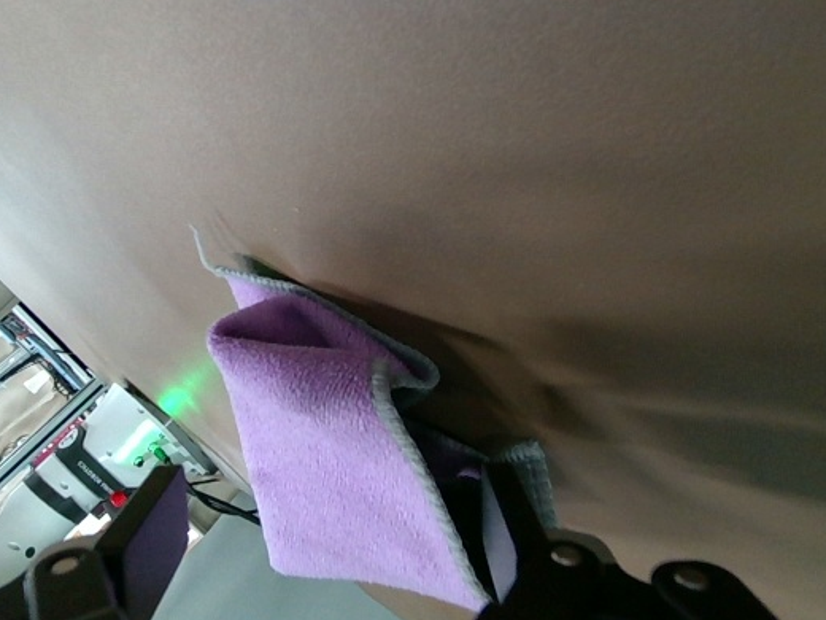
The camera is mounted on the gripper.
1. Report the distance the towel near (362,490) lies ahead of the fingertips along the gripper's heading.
roughly 2.3cm
